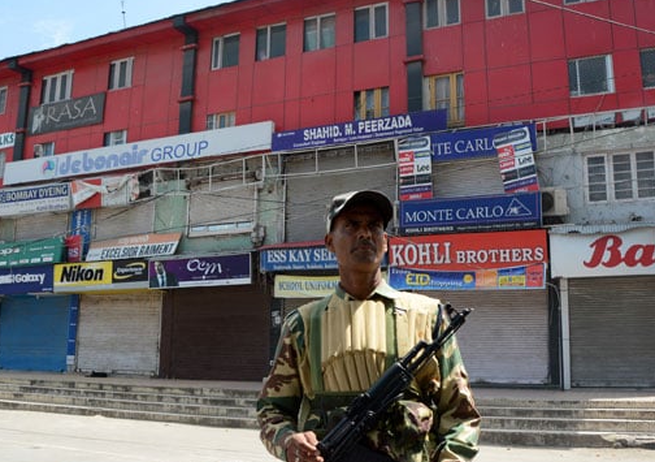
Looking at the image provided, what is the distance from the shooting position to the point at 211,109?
66.1ft

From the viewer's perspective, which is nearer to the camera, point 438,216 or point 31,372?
point 438,216

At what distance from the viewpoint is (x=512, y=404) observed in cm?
1136

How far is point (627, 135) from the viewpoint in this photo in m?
14.3

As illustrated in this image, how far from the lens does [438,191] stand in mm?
16167

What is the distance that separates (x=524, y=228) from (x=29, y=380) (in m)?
14.6

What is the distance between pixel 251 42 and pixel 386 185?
7.51m

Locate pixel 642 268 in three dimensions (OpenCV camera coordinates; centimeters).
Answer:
(732, 87, 1300)

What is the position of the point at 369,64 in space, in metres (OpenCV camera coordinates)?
(1.33, -5.19, 18.03)

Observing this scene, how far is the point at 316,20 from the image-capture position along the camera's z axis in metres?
19.3

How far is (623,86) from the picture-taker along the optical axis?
14984 millimetres

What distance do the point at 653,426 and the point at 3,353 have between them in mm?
22102

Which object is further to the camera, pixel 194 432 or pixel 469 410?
pixel 194 432

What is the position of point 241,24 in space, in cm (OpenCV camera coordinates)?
(-301, -723, 2040)

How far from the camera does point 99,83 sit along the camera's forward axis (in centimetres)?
2263

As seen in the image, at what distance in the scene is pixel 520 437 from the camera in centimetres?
968

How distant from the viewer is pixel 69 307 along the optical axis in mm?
21062

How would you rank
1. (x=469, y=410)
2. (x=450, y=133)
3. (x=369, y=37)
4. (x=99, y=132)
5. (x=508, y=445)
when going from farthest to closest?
(x=99, y=132) > (x=369, y=37) > (x=450, y=133) > (x=508, y=445) > (x=469, y=410)

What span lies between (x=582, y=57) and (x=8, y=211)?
20407mm

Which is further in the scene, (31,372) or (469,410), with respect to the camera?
(31,372)

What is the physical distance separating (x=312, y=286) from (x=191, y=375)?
5.59 meters

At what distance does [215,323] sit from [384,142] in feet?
25.7

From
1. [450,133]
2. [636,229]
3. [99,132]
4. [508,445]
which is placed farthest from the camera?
[99,132]
